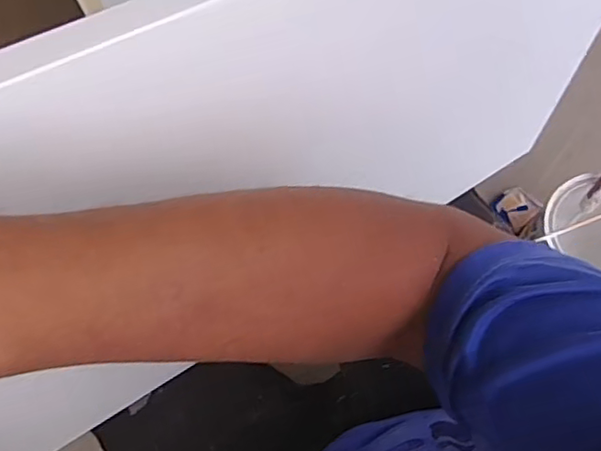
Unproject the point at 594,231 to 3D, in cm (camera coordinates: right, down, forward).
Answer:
(43.7, 1.0, 85.9)

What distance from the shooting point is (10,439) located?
18.33 inches

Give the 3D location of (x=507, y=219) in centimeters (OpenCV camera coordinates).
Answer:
(35.3, -0.9, 99.4)

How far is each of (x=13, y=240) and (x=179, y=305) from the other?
0.204ft

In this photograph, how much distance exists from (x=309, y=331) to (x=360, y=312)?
2.4 centimetres

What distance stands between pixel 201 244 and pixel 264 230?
1.11 inches

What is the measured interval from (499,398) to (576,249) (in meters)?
0.716

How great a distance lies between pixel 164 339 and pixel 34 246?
0.059 m

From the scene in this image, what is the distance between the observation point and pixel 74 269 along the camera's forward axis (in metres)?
0.208

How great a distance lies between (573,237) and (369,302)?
73.5 centimetres

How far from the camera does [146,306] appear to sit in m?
0.223

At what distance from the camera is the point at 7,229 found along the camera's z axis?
20.3cm

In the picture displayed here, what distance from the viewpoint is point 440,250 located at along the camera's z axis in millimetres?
274

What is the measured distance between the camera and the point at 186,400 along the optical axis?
0.540 meters

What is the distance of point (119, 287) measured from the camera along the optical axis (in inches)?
8.55

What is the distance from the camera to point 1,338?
0.631 ft

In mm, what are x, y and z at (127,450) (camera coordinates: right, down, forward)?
(-153, 201, 532)

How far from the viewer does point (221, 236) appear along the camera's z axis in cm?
24.1
